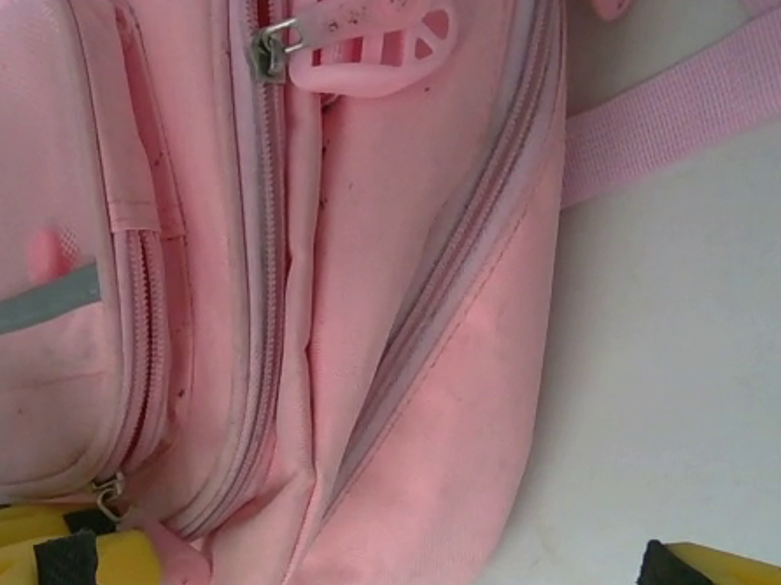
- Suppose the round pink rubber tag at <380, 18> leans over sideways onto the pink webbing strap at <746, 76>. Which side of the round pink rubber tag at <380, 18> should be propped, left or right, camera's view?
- right
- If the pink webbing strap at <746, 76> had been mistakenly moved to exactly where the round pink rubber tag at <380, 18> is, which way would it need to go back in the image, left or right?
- right
